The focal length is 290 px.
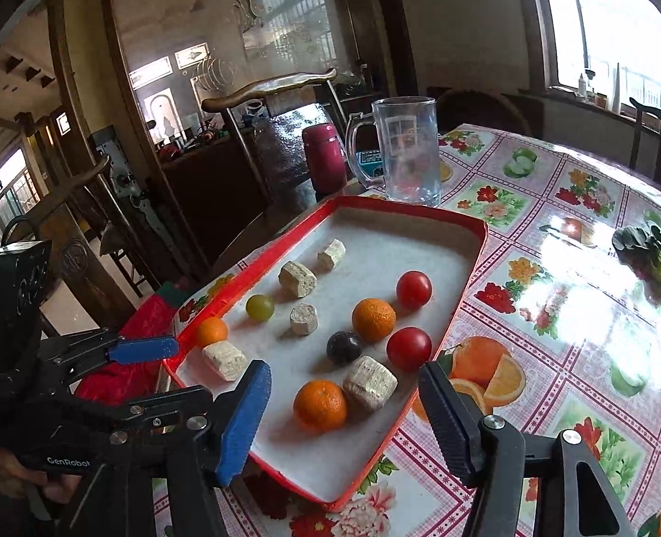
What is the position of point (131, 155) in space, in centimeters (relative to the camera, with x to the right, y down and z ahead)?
(-81.9, -47.8, 91.6)

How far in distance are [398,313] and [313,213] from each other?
0.179 m

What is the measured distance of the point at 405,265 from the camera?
11.49 inches

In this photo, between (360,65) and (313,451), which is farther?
(360,65)

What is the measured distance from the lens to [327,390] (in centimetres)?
17.2

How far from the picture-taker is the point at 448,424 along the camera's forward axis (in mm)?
74

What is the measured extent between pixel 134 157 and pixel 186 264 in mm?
555

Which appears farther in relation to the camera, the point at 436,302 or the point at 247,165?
the point at 247,165

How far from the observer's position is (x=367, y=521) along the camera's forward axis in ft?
0.401

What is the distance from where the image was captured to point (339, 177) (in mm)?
543

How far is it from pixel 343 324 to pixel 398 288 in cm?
5.8

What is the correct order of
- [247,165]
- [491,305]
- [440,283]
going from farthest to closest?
1. [247,165]
2. [440,283]
3. [491,305]

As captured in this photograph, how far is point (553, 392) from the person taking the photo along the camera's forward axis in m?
0.150

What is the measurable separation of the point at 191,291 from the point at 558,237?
2.708 feet

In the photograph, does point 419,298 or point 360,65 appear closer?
point 419,298

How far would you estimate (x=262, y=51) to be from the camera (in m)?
1.187

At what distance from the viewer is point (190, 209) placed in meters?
1.124

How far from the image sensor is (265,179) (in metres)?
0.756

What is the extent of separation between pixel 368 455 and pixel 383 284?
162 millimetres

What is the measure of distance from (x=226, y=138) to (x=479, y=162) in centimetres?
99.1

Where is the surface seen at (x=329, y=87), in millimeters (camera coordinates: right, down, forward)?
(-9, -584, 803)

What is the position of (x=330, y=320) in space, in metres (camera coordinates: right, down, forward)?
(-0.001, 0.047, 0.257)

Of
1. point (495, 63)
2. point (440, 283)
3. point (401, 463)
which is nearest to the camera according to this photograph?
point (401, 463)
